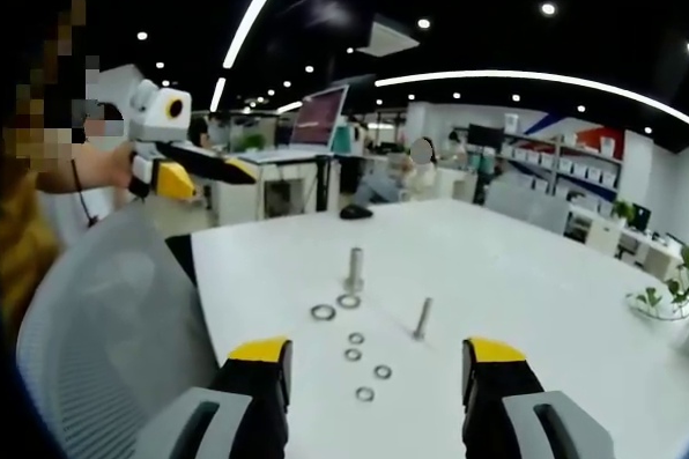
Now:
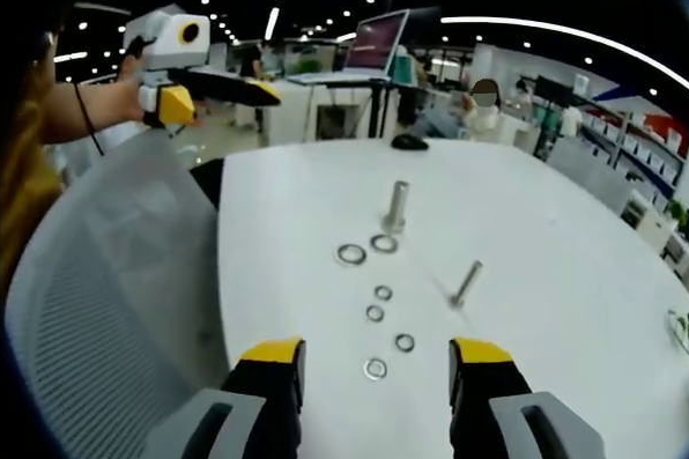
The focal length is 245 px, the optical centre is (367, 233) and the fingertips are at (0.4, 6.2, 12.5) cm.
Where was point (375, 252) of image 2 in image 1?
[342, 309]
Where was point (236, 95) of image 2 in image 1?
[214, 173]
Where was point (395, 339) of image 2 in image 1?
[374, 370]
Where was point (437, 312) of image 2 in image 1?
[404, 345]
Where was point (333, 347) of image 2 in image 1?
[324, 384]
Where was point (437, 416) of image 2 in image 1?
[425, 428]
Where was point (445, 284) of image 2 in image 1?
[406, 324]
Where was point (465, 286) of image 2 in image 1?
[422, 320]
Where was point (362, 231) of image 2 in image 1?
[328, 293]
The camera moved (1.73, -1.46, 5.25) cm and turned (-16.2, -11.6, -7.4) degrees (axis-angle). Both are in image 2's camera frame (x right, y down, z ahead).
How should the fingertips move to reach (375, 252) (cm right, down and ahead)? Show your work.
Same point in image 1: (342, 309)
Lens distortion: too large to triangulate
Depth: about 28.4 cm
Right of the camera = (x - centre x) * depth / focal length = (375 - 367) * 28.4 / 245 = 0.9 cm
Down from the camera = (y - centre y) * depth / focal length = (252 - 233) * 28.4 / 245 = 2.2 cm
Offset = (right, down, depth) - fingertips = (0.9, 2.2, 28.4) - (0.4, 6.2, 12.5) = (0.5, -4.0, 15.9) cm
Between the fingers? no
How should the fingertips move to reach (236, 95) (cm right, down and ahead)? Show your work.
Same point in image 1: (214, 173)
Lens distortion: too large to triangulate
Depth: about 19.4 cm
Right of the camera: about -13.3 cm
Down from the camera: about -14.1 cm
Offset = (right, down, depth) - fingertips = (-13.3, -14.1, 19.4) - (0.4, 6.2, 12.5) = (-13.7, -20.3, 6.9) cm
Between the fingers? no
